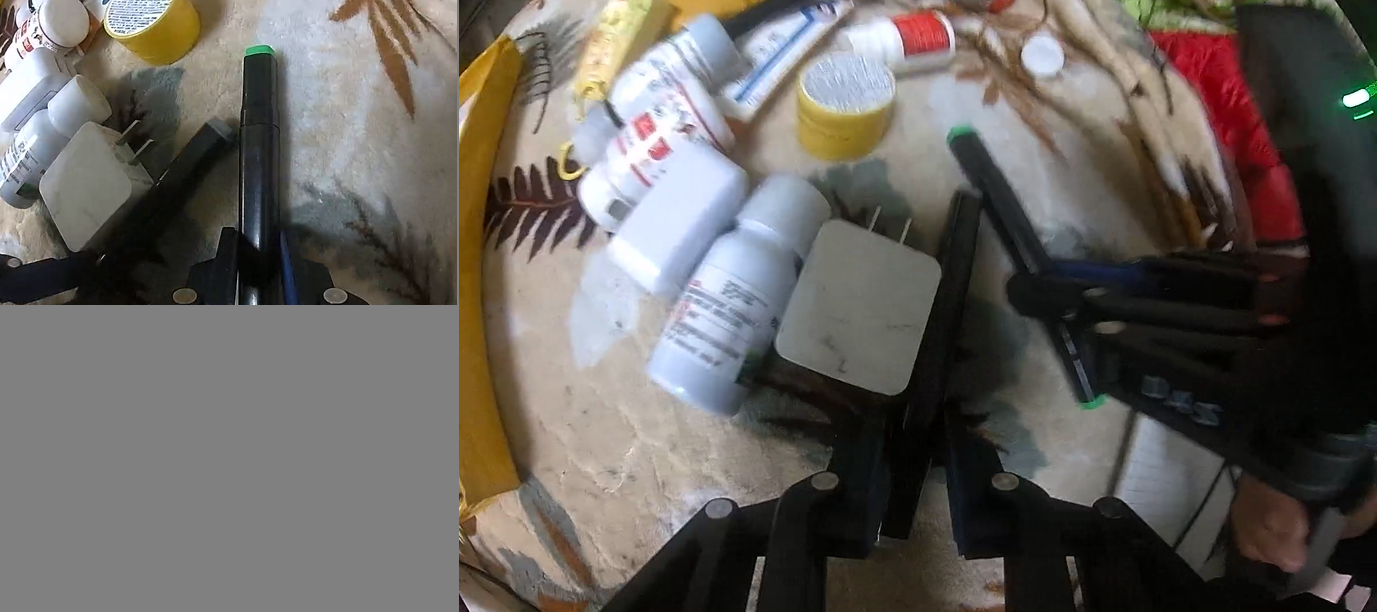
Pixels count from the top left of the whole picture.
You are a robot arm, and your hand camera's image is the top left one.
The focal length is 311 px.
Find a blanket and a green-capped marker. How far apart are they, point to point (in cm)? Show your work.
Blanket: at (435, 137), depth ≈ 11.7 cm
Green-capped marker: at (257, 158), depth ≈ 11.8 cm
Difference in the image plane ≈ 7.7 cm
Depth difference = 11.8 − 11.7 = 0.1 cm
Distance = √(difference in the image plane² + depth difference²) = √(7.7² + 0.1²) = 7.7 cm
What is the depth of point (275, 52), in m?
0.14
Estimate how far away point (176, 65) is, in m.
0.15
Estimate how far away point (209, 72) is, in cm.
14.3
